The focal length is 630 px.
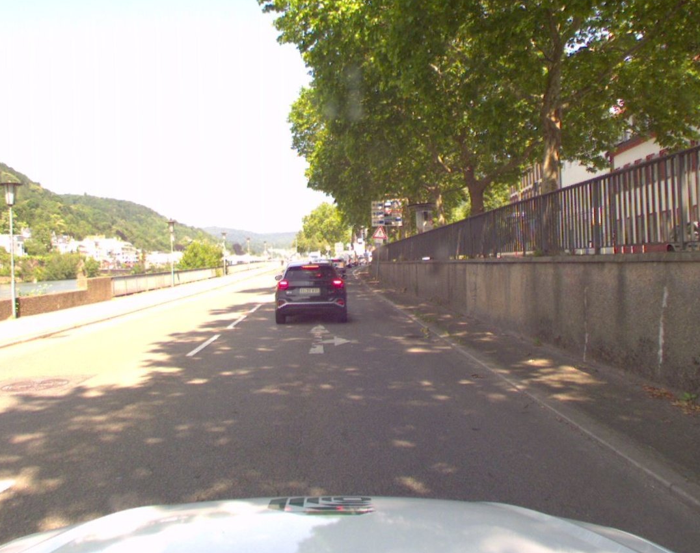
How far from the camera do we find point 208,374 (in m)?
8.46

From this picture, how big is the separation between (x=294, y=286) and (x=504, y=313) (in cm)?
509

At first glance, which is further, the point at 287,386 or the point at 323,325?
the point at 323,325

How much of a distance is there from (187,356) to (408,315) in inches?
306

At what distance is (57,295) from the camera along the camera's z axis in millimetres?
22425

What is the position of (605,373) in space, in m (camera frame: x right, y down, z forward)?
(2.95, 1.10, 7.61)

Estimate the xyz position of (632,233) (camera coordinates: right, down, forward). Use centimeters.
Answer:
(329, -52, 765)

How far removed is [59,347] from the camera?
12303mm

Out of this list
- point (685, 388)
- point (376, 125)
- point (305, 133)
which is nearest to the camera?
point (685, 388)

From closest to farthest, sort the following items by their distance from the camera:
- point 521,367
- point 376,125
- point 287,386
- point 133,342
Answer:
point 287,386 < point 521,367 < point 133,342 < point 376,125

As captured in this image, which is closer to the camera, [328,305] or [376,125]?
[328,305]

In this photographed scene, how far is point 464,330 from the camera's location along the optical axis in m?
12.4

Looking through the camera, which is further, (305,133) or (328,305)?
(305,133)

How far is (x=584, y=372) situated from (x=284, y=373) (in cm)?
375

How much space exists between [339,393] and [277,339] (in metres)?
5.30

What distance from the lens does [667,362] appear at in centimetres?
659

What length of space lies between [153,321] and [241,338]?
6.38 meters

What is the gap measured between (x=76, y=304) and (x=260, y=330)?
13461 mm

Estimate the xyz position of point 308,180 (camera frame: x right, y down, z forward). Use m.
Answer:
(-2.75, -5.91, 38.90)

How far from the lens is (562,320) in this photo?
9.38 metres

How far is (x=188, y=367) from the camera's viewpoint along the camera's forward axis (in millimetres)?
9168

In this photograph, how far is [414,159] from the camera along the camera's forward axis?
1567 inches

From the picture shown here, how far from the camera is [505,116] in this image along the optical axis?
18.8 m
